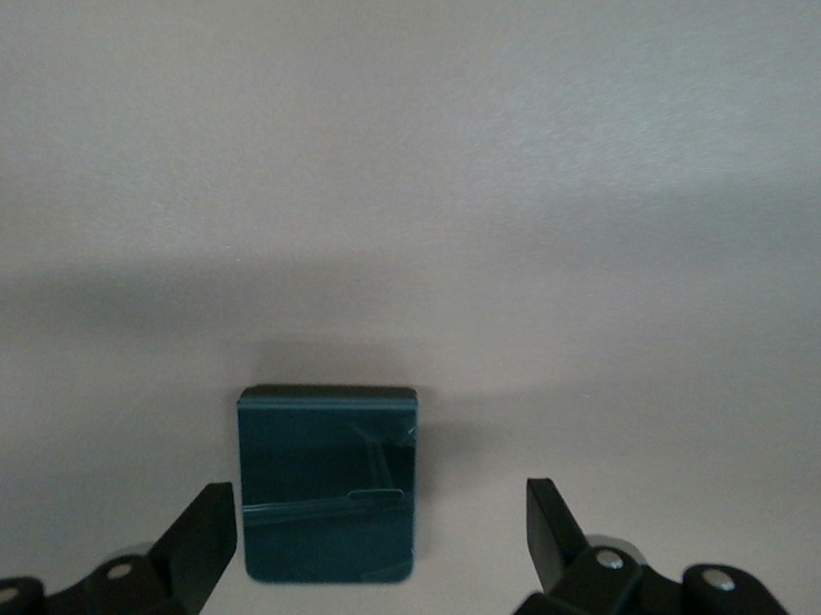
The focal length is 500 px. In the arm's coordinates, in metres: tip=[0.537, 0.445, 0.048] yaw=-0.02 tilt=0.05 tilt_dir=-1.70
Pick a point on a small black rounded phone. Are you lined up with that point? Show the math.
Small black rounded phone: at (327, 484)
Going straight down, the gripper lands at: (385, 450)
Gap right in the image ≈ -0.024 m
Gap up in the image ≈ -0.014 m
Image right, in the arm's axes = (cos(yaw), sin(yaw)) = (cos(-0.02), sin(-0.02)) = (1.000, -0.020)
Image up, in the arm's axes = (-sin(yaw), cos(yaw)) = (0.020, 1.000)
Move = gap right * image right + gap up * image up = -0.024 * (1.000, -0.020) + (-0.014) * (0.020, 1.000) = (-0.024, -0.014) m
Goal = tip + move = (0.537, 0.445) + (-0.024, -0.014) = (0.513, 0.431) m
Length of the move = sqrt((-0.024)^2 + (-0.014)^2) = 0.028 m
Lined up (within 0.02 m)? 0.028 >= 0.02, so no
